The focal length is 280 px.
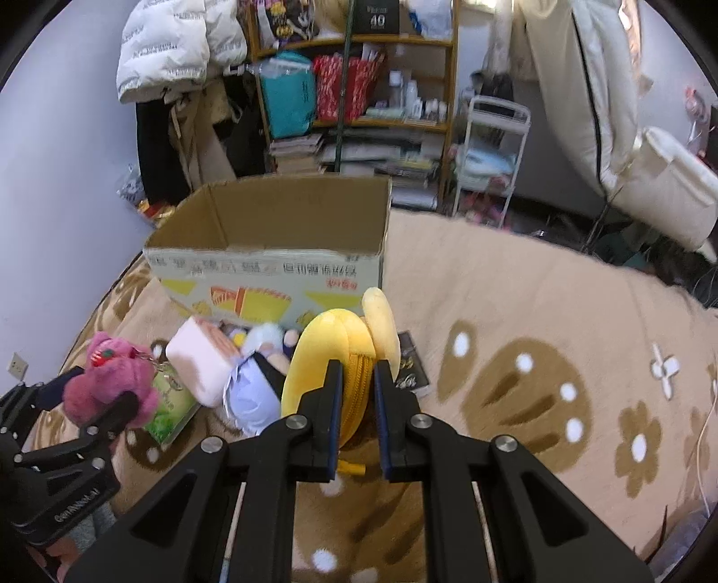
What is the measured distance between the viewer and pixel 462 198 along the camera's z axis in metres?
1.006

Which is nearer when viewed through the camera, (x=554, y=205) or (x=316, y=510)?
(x=316, y=510)

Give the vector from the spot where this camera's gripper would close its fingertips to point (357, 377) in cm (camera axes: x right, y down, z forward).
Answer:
(-0.1, -0.4, -2.0)

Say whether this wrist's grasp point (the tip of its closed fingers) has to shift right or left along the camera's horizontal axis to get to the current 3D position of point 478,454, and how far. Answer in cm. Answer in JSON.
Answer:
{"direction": "right", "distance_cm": 3.2}

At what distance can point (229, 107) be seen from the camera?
2.636 ft

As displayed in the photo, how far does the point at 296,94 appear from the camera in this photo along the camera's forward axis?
0.722 metres

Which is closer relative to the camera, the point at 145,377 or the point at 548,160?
the point at 145,377

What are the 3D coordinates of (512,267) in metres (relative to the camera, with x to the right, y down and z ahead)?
(0.219, -0.042, 0.349)

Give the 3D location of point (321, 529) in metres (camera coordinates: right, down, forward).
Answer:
(-0.031, 0.193, 0.169)

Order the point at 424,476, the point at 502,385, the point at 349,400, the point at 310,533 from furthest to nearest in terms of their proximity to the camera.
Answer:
1. the point at 502,385
2. the point at 310,533
3. the point at 349,400
4. the point at 424,476

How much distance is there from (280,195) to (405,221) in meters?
0.203

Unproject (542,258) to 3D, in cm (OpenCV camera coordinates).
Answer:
(29.2, -6.2, 36.5)

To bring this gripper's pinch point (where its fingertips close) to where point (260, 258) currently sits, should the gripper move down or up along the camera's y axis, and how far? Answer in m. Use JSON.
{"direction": "up", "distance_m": 0.067}

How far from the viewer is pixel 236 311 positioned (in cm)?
26.6

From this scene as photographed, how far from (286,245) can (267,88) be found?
73.7 centimetres

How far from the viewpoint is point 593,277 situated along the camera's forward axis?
33.8cm

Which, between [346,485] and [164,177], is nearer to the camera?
[346,485]

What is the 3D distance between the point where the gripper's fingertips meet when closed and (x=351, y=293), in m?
0.103

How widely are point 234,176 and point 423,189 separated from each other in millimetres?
754

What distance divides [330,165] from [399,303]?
0.867 meters

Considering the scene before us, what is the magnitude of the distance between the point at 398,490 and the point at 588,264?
1.534ft

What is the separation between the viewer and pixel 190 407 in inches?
8.53

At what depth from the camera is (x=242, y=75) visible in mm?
781

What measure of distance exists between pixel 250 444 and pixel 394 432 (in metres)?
0.042

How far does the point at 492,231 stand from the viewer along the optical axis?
0.412 meters

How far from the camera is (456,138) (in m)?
0.831

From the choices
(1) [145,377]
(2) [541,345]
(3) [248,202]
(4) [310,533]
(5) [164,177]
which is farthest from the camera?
(5) [164,177]
